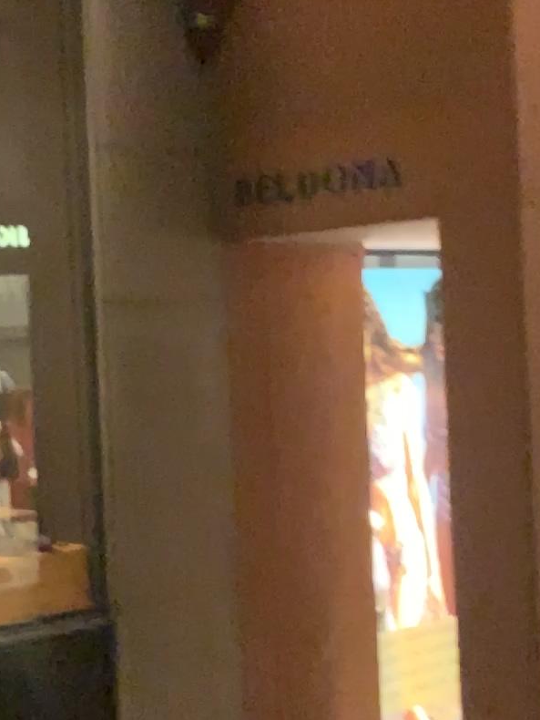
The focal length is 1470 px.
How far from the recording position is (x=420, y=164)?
4325 millimetres

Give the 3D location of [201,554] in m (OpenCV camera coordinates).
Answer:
(-0.23, 0.65, 4.94)

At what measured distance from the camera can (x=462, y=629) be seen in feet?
14.2

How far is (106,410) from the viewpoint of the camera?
481 centimetres

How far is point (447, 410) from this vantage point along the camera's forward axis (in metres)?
4.27

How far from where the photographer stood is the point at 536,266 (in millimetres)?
4379

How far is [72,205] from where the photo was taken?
15.4 ft

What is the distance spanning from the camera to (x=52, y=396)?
4700 millimetres

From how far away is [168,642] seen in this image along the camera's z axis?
4890 mm

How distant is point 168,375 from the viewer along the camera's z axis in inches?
193
